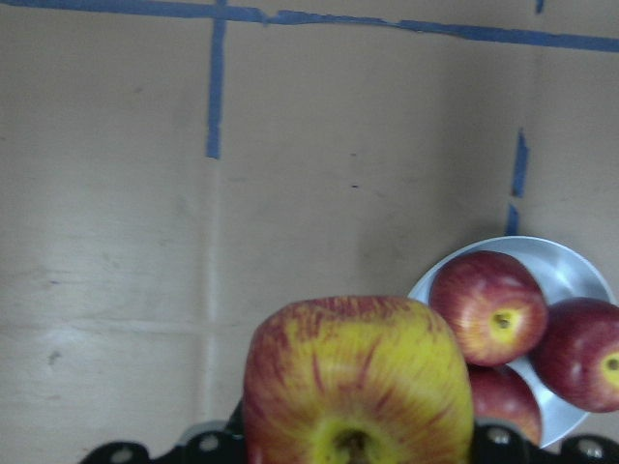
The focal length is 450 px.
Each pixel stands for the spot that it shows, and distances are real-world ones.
**Question:** how far apart point (582, 129) and point (236, 44)
**Answer:** Looks like 270 mm.

**Question:** What's the camera depth reading for point (337, 45)?
**Answer:** It's about 325 mm away.

**Question:** how far away is point (579, 43) from point (539, 359)
**Answer:** Close to 237 mm.

**Question:** Distance from point (337, 45) to point (385, 167)?
**Answer:** Looks like 96 mm.

**Question:** How far off is point (579, 43) from whoever took this picture?
**Answer:** Depth: 335 mm.

**Question:** Work out how much farther point (582, 129) lies from the camera than point (394, 431) does.
**Answer:** Around 228 mm deeper.

**Question:** In this picture, how far from the camera is point (385, 167)?
**Answer:** It's about 340 mm away.

**Question:** What's the depth to point (236, 44)?
**Answer:** That's 321 mm.

